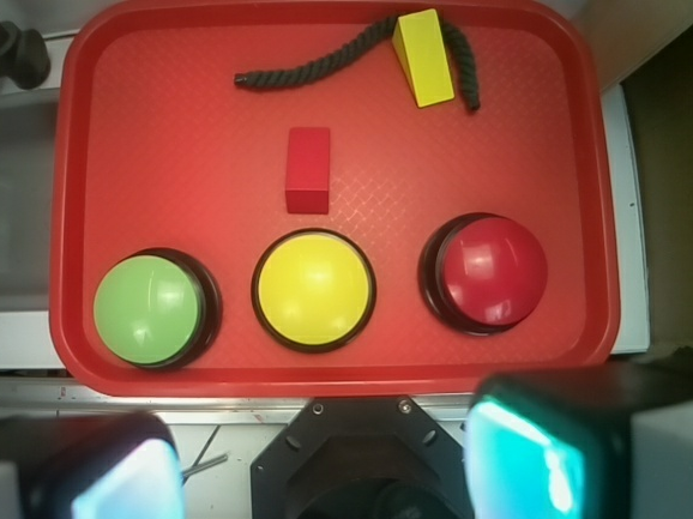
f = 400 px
Seen from the camera, the yellow wedge lies at a depth of 28.2 centimeters.
Comparing how far the red tray and the yellow button at (314, 291) are from the camera, the nearer is the yellow button.
Seen from the camera, the red button at (486, 271) lies at a depth of 25.5 centimeters.
The real-world width of the yellow button at (314, 291) is close to 7.8 centimeters.
